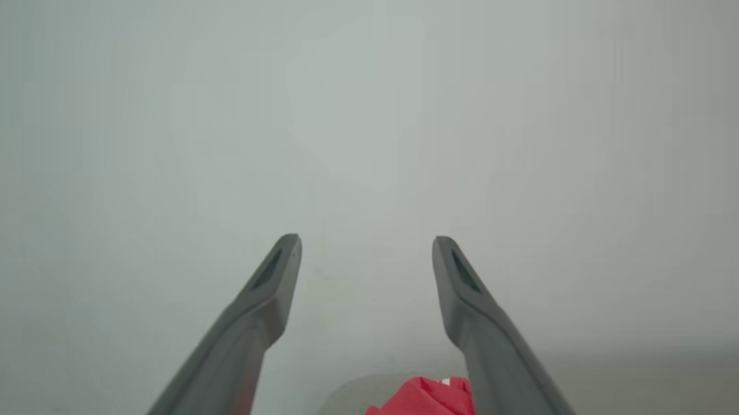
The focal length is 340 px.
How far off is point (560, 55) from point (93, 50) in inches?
25.26

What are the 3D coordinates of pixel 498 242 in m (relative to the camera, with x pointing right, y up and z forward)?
(0.195, -0.054, 0.506)

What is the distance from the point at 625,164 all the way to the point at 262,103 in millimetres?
526

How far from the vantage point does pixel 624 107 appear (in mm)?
453

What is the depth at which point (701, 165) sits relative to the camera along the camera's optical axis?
46.6 cm

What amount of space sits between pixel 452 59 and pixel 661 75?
0.28 metres

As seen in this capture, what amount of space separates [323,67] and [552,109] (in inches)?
12.60

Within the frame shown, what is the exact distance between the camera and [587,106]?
0.46m

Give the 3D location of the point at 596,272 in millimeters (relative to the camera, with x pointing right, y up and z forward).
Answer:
(360, -103, 519)

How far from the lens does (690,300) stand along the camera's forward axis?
1.728ft

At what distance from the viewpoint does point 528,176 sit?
0.49 metres

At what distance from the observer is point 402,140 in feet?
1.57

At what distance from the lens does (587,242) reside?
50.6 centimetres

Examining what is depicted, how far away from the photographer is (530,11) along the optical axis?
16.94 inches

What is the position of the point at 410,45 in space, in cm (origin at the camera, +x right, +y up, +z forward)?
(5.2, 21.5, 45.0)

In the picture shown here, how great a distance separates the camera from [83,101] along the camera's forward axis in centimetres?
46.6

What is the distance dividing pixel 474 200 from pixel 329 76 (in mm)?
271

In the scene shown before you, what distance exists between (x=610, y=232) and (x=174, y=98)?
67.2cm
